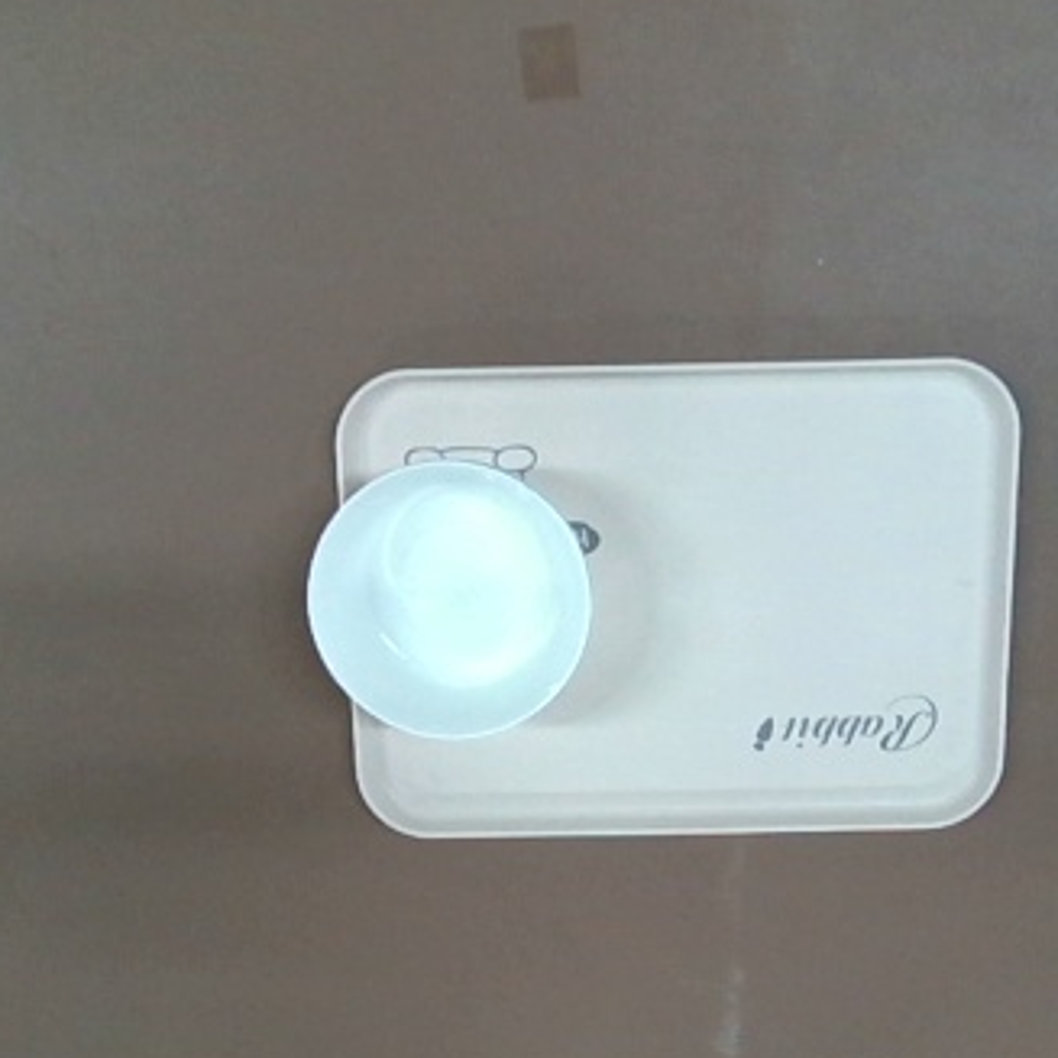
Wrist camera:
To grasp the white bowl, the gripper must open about 120 millimeters.
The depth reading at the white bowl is 566 millimeters.
